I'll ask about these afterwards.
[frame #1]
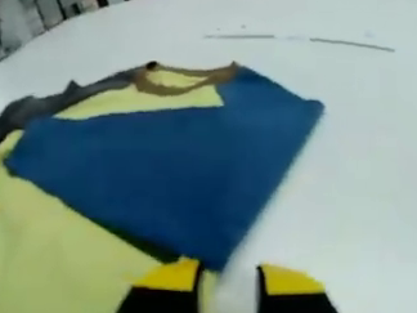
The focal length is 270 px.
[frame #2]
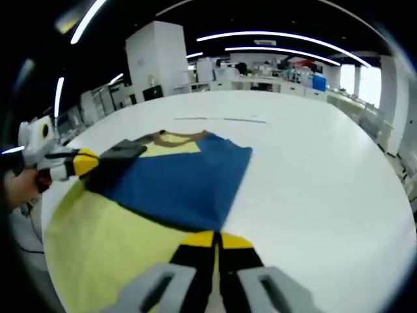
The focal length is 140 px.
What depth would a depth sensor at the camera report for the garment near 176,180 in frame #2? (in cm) around 16.3cm
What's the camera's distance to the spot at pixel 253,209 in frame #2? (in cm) around 14.1cm
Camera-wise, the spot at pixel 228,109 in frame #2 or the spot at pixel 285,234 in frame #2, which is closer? the spot at pixel 285,234 in frame #2
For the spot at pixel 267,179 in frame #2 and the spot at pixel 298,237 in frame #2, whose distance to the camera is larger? the spot at pixel 267,179 in frame #2
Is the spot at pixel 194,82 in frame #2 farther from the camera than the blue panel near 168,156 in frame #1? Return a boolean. true
